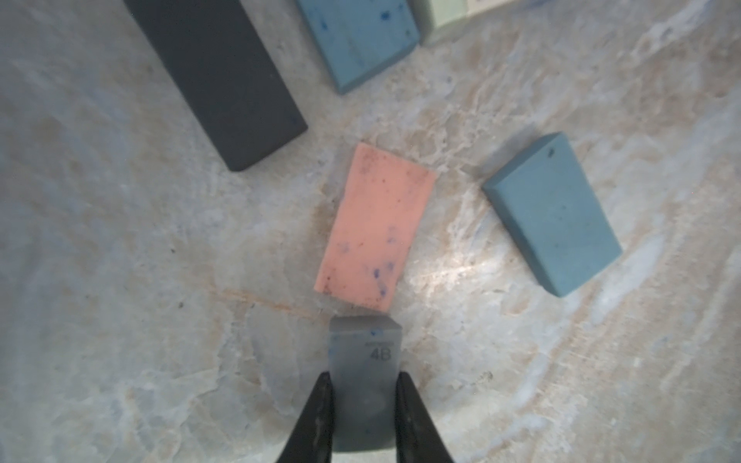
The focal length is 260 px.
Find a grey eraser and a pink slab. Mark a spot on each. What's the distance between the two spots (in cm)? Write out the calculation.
Grey eraser: at (363, 344), depth ≈ 8.4 cm
Pink slab: at (375, 228), depth ≈ 7.8 cm
Difference in the image plane ≈ 3.5 cm
Depth difference = 8.4 − 7.8 = 0.6 cm
Straight-line distance = √(difference in the image plane² + depth difference²) = √(3.5² + 0.6²) = 3.6 cm
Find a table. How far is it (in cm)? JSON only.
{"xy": [120, 281], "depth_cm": 8.5}
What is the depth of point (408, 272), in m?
0.09
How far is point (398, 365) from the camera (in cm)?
8.6
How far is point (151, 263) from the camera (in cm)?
8.5
